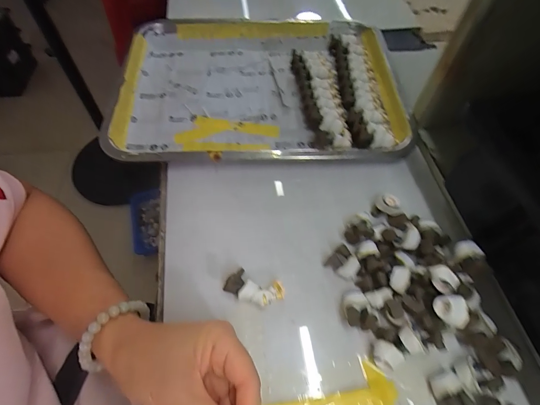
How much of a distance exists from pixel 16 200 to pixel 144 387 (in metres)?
0.205

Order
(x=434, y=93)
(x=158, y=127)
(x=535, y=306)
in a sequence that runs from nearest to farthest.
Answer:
(x=535, y=306)
(x=434, y=93)
(x=158, y=127)

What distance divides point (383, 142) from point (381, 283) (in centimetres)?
15.4

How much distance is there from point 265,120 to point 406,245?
0.209m

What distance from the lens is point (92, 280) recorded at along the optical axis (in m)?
0.250

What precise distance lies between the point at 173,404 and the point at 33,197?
0.810 feet

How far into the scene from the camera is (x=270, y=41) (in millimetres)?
479

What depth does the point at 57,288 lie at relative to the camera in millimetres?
248

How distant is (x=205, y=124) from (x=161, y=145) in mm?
56

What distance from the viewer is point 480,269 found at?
0.809 feet

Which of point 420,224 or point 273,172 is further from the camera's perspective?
point 273,172

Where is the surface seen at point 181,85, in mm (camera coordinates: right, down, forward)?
(-112, -150, 401)

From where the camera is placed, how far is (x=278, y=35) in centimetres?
49.4

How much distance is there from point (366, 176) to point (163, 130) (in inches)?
9.29

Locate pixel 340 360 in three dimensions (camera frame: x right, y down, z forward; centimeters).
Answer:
(5.6, 12.6, 25.0)

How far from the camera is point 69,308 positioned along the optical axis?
248mm

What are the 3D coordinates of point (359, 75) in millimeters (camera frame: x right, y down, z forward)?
(113, -159, 395)

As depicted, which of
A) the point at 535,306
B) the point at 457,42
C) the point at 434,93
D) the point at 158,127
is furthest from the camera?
the point at 158,127

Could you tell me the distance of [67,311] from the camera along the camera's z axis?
250 mm

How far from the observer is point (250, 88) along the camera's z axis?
414 millimetres

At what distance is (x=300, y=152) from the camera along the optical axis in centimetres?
32.8

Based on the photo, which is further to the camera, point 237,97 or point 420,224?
point 237,97

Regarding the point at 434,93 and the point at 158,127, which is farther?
the point at 158,127
